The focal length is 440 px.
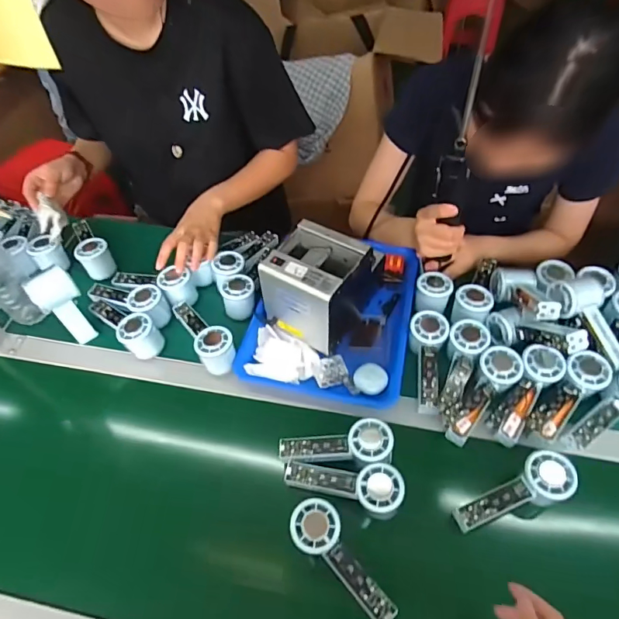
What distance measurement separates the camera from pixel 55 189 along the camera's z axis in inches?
30.31

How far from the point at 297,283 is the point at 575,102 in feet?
1.303

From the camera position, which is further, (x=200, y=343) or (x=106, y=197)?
(x=106, y=197)

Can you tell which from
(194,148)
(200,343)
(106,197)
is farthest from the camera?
(106,197)

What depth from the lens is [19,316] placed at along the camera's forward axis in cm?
75.1

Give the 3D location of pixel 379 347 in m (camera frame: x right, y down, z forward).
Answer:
(0.114, 0.062, 0.709)

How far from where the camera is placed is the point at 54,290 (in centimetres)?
63.4

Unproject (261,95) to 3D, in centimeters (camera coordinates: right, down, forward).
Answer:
(-8.7, -38.5, 78.9)

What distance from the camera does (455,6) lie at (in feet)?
7.201

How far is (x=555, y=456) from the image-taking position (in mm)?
539

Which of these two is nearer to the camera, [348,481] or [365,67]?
[348,481]

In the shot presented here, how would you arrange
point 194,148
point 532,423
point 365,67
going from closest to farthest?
point 532,423 < point 194,148 < point 365,67

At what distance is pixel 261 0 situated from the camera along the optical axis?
2.119 meters

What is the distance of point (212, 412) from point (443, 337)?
63.4 centimetres

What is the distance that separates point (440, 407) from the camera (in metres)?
0.606

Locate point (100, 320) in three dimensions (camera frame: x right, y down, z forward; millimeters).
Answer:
(-350, 19, 734)

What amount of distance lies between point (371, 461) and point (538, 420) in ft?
0.774

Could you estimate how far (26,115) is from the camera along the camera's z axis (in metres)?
1.656

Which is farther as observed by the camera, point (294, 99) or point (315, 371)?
point (294, 99)

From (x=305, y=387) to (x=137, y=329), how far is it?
0.893 feet

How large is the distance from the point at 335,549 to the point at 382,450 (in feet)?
0.418

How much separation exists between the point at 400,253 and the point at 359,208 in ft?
0.465

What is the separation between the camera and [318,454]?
587mm
